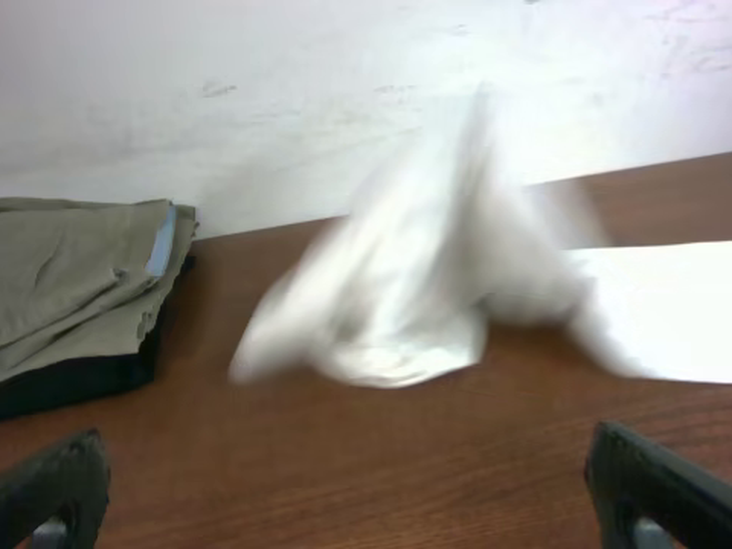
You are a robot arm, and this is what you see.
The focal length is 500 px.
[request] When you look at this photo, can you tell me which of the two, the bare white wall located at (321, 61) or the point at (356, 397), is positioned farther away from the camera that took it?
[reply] the bare white wall located at (321, 61)
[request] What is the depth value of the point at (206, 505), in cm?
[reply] 28.4 cm
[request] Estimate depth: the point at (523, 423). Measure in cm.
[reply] 31.5 cm
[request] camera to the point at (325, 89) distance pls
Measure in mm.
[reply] 553 mm
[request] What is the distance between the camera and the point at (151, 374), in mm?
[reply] 381 mm
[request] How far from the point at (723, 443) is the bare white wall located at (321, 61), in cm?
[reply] 48.6 cm
